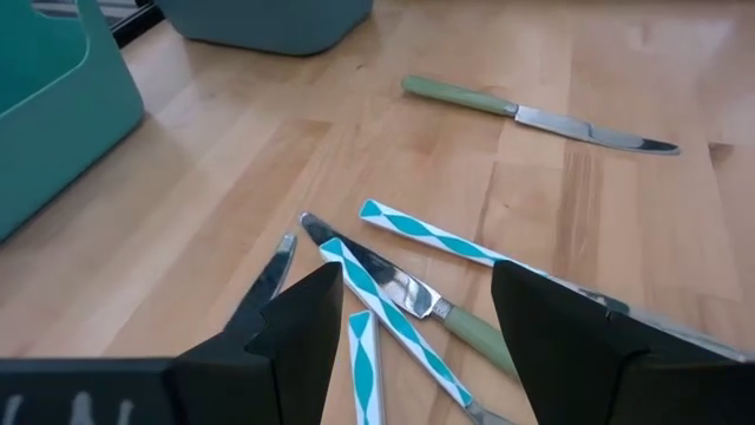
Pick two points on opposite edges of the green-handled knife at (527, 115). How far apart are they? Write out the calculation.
Real span ≈ 22.4 cm
Edges: (402, 82), (671, 154)
Span in the image = √((671 − 402)² + (154 − 82)²) = 278 px
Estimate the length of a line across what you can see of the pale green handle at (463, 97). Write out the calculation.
Real span ≈ 10.8 cm
Edges: (402, 81), (516, 111)
Span in the image = √((516 − 402)² + (111 − 81)²) = 118 px
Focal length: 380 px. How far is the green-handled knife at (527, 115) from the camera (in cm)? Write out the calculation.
Distance from the camera = focal length × real span ÷ span in the image = 380 × 22.4 ÷ 278 = 30.6 cm
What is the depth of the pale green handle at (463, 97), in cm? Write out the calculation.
Distance from the camera = focal length × real span ÷ span in the image = 380 × 10.8 ÷ 118 = 34.8 cm
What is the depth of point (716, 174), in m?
0.264
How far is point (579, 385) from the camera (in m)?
0.067
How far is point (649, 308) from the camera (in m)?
0.208
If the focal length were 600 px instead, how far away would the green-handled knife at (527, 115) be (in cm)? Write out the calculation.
Distance from the camera = focal length × real span ÷ span in the image = 600 × 22.4 ÷ 278 = 48.3 cm
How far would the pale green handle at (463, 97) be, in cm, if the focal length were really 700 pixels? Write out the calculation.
Distance from the camera = focal length × real span ÷ span in the image = 700 × 10.8 ÷ 118 = 64.1 cm
